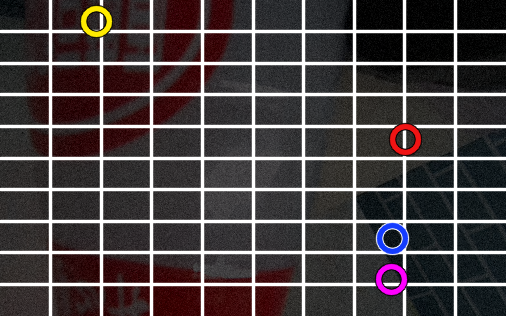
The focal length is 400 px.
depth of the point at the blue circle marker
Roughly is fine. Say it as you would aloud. Seventy-four centimetres
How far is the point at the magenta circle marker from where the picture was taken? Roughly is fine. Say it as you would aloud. Sixty-six centimetres
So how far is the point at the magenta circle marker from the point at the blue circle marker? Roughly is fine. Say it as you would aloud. Ten centimetres
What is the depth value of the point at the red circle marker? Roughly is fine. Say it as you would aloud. Twenty-six centimetres
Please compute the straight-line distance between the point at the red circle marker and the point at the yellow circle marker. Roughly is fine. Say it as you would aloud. Twenty-three centimetres
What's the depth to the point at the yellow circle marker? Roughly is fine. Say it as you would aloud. Five centimetres
